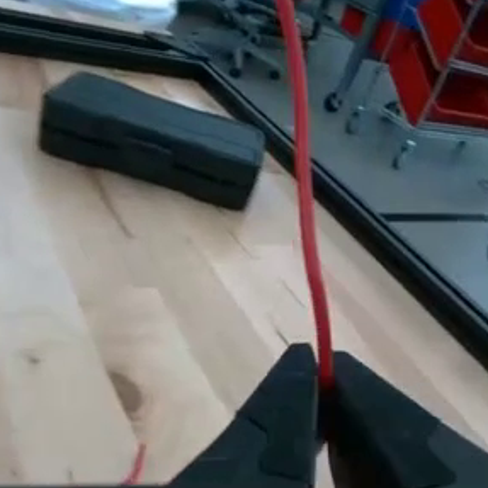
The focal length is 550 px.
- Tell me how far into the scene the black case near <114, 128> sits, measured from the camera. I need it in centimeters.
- 37.4 cm
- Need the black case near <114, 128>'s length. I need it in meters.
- 0.149 m
